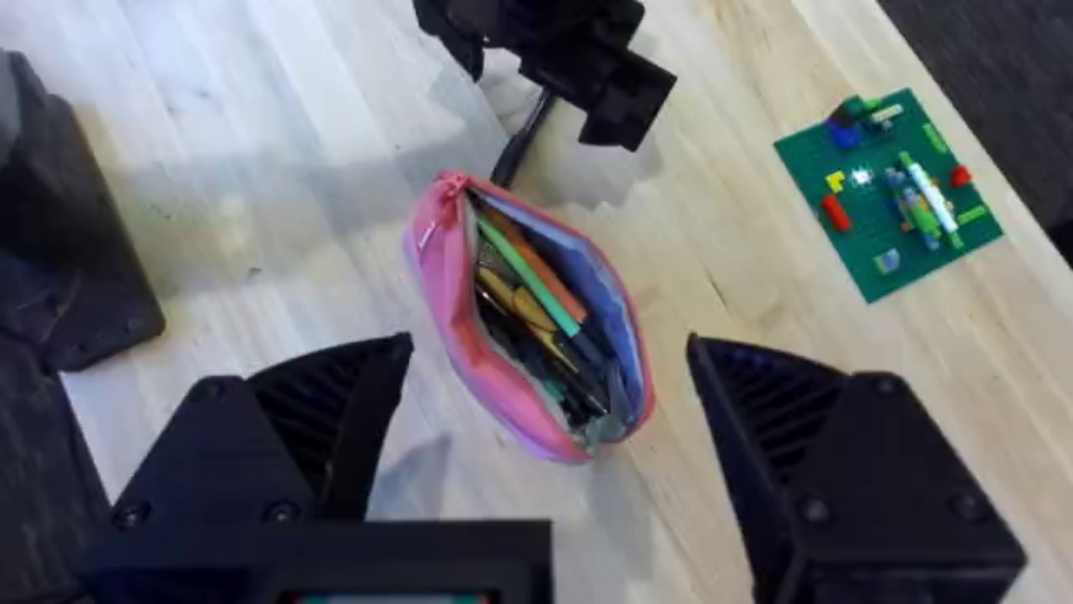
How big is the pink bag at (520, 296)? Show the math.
Actual size ≈ 20.9 cm
Opposite edges: (447, 172), (606, 440)
Size in pixels = √((606 − 447)² + (440 − 172)²) = 312 px
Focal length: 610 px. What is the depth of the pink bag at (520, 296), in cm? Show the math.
Depth = focal length × actual size / size in pixels = 610 × 20.9 / 312 = 40.9 cm
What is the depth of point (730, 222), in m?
0.518
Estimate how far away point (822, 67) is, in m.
0.577
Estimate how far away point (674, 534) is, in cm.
44.4
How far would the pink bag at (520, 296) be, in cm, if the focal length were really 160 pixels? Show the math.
Depth = focal length × actual size / size in pixels = 160 × 20.9 / 312 = 10.7 cm
